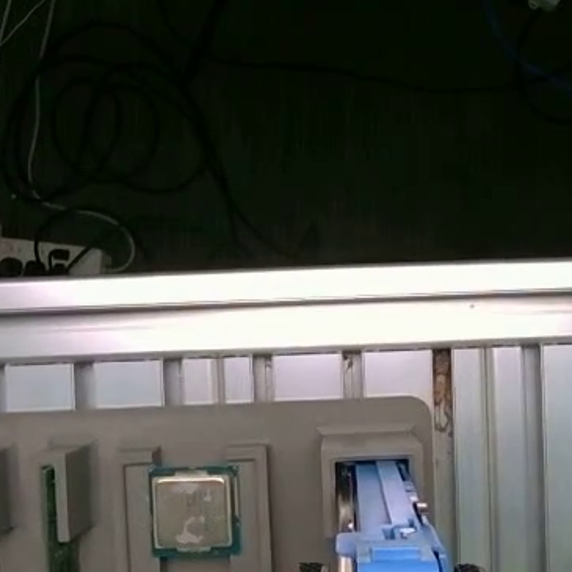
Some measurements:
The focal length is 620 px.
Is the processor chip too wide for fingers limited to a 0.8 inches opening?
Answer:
yep
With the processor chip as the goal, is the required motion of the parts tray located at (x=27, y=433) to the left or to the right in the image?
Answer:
right
